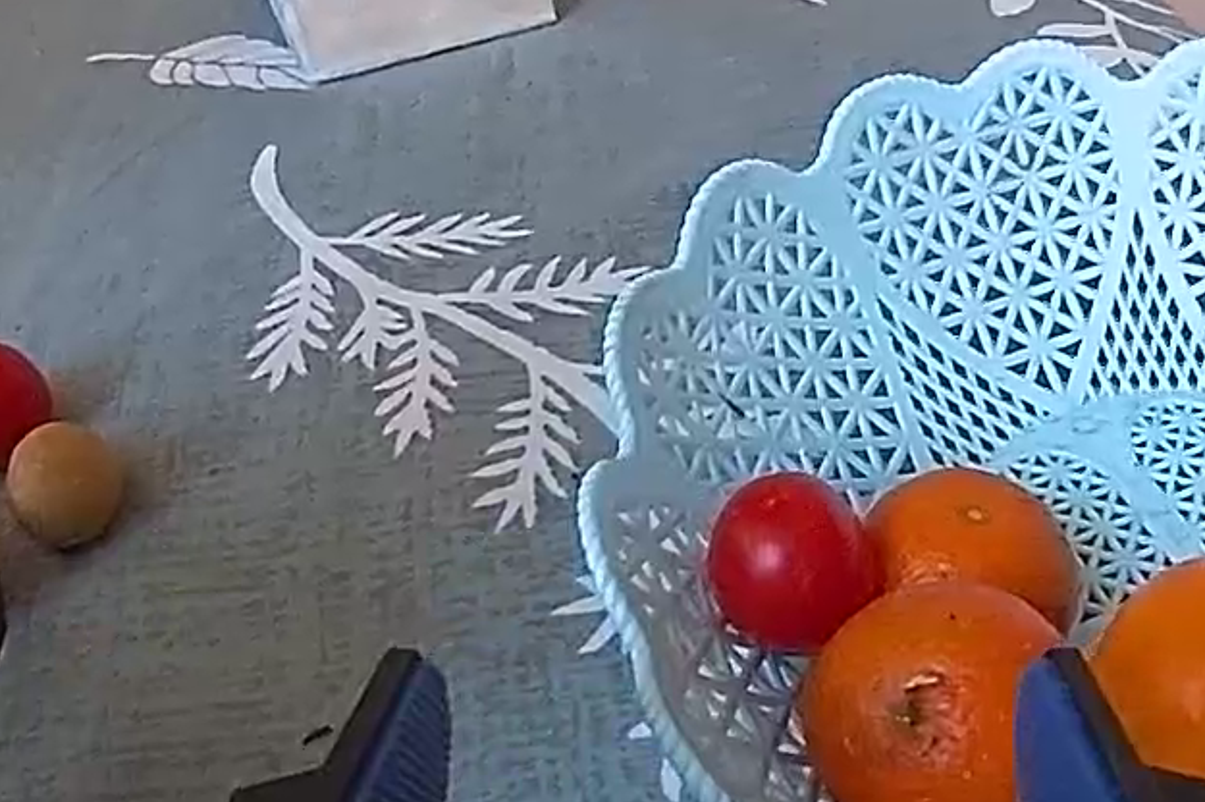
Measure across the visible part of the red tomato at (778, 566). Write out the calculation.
Real span: about 2.5 cm
Opposite edges: (723, 618), (847, 504)
Span in pixels = sqrt((847 - 723)^2 + (618 - 504)^2) = 168 px
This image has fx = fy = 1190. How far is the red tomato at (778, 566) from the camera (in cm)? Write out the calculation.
Distance from the camera = focal length * real span / span in pixels = 1190 * 2.5 / 168 = 17.7 cm
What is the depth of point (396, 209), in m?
0.312
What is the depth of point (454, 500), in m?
0.236
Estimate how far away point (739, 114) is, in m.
0.351
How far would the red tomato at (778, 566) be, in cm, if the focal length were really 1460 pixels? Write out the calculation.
Distance from the camera = focal length * real span / span in pixels = 1460 * 2.5 / 168 = 21.7 cm
